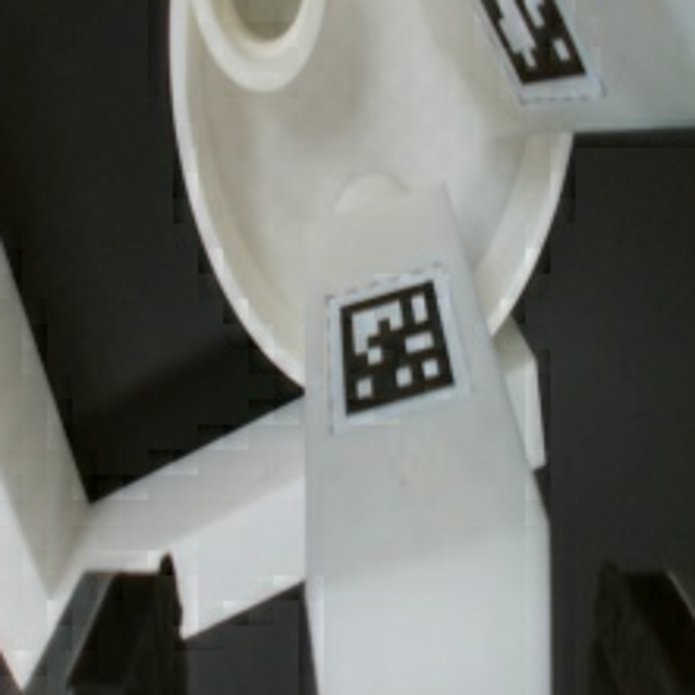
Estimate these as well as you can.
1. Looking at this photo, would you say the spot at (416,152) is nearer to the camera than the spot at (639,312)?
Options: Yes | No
Yes
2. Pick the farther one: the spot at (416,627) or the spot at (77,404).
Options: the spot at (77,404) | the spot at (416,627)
the spot at (77,404)
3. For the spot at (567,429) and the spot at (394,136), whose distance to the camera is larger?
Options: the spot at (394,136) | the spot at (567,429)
the spot at (567,429)
